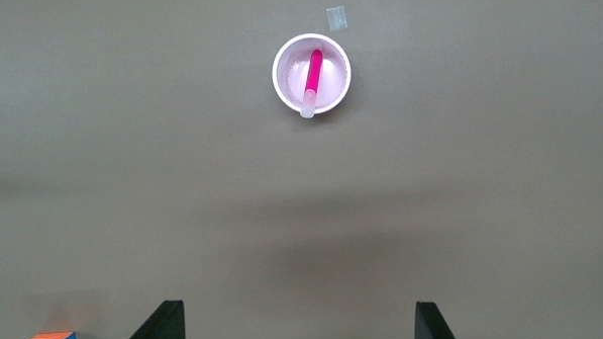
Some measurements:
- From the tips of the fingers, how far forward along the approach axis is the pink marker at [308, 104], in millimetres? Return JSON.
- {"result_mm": 296}
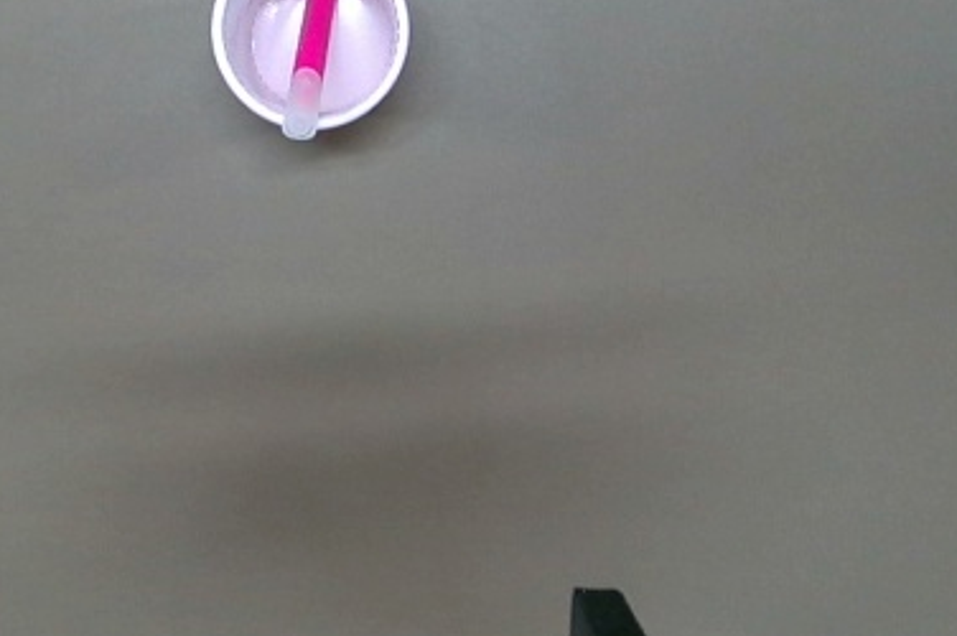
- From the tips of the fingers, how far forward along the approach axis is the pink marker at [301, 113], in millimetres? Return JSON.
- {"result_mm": 298}
